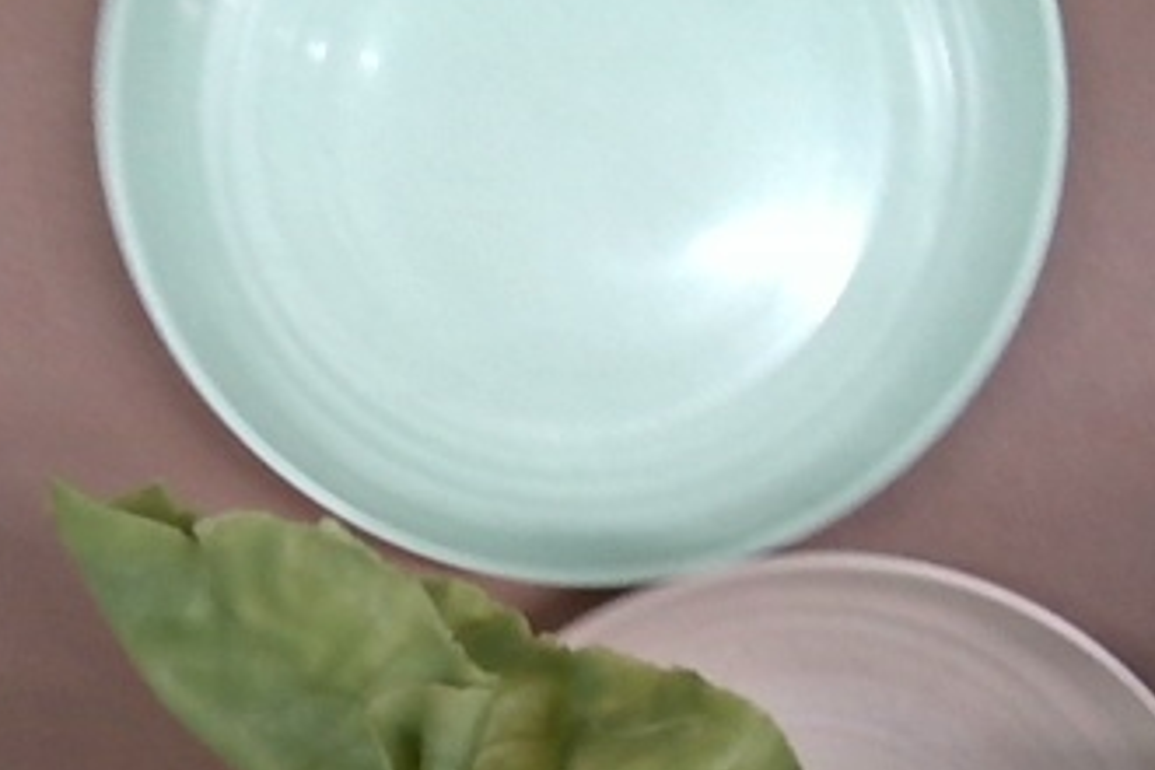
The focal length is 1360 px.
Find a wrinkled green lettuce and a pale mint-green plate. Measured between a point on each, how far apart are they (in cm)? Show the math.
Wrinkled green lettuce: pixel (351, 684), depth: about 15.9 cm
Pale mint-green plate: pixel (586, 40), depth: about 29.8 cm
Gap across the image: about 12.0 cm
Depth gap = 29.8 - 15.9 = 13.9 cm
Total distance = sqrt(gap across the image^2 + depth gap^2) = sqrt(12.0^2 + 13.9^2) = 18.4 cm
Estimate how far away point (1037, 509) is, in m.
0.311
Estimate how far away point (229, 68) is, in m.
0.288
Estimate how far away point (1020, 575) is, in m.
0.311
